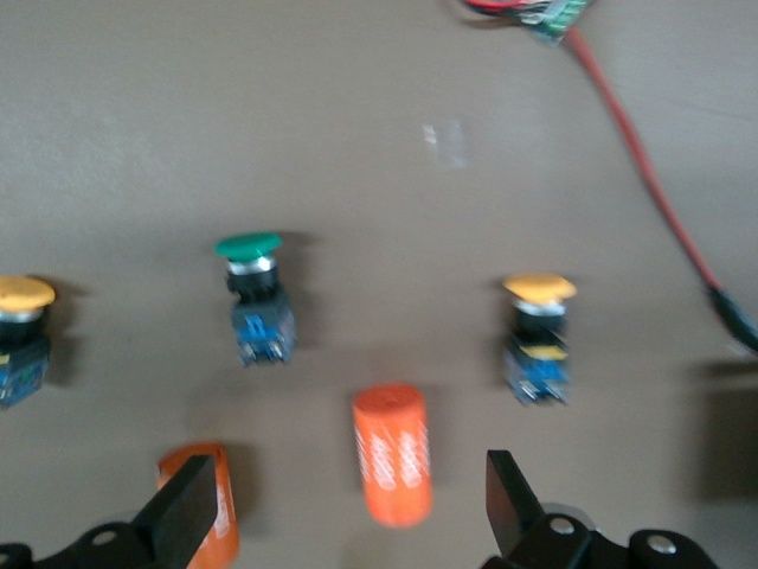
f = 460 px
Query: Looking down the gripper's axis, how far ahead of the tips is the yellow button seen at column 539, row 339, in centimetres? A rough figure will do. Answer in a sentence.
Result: To be level with the yellow button seen at column 539, row 339, the gripper must still advance 12 centimetres.
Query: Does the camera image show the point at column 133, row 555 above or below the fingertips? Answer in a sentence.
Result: The point at column 133, row 555 appears below the fingertips in the camera image.
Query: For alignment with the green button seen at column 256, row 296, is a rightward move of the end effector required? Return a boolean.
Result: False
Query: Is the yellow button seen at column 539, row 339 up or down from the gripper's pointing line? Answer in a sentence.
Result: To aim directly at the yellow button seen at column 539, row 339, the end effector must shift, in its own frame, up.
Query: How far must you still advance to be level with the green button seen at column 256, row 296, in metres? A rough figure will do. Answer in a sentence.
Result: Counting only the direction the gripper points, the green button seen at column 256, row 296 is ahead of the jaw tips by 0.12 metres.
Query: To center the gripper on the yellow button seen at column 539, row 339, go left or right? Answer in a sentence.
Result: Relative to my fingers, the yellow button seen at column 539, row 339 is on my right.
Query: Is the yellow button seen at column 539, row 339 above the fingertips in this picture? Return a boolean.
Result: True.
